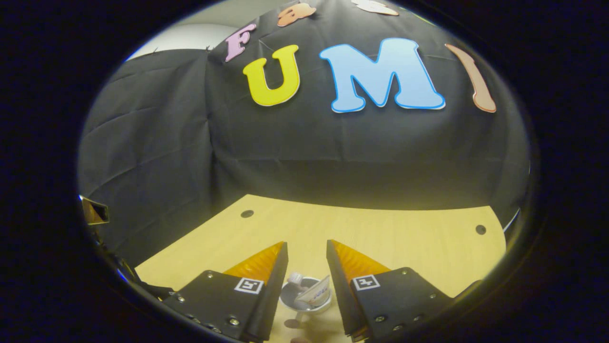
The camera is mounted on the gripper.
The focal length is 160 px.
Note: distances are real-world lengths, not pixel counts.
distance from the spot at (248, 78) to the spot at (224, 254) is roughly 0.791m
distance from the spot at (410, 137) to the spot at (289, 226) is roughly 0.472m
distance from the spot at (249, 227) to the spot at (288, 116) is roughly 0.460m
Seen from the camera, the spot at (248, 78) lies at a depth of 0.539m.
